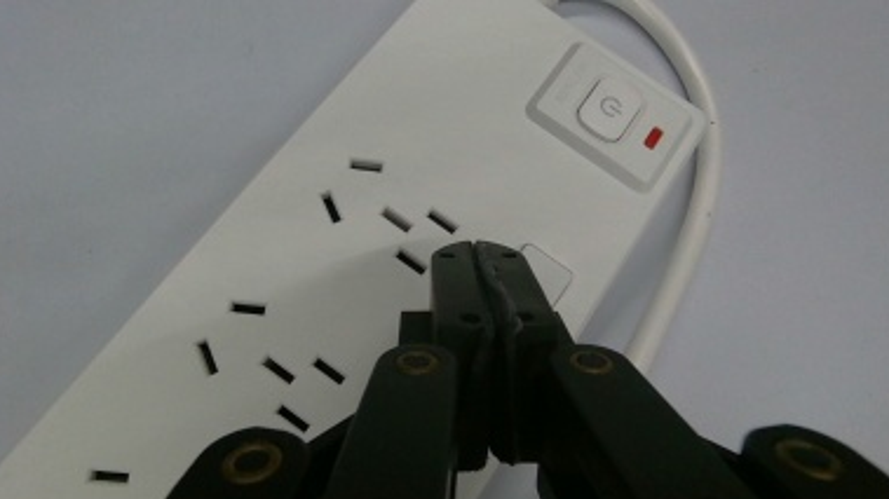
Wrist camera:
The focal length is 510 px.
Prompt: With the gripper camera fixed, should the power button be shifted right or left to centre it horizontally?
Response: Left

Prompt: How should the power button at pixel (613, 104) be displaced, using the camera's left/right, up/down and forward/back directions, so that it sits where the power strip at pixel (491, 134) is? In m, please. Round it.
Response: Left: 0.03 m, down: 0.01 m, back: 0.00 m

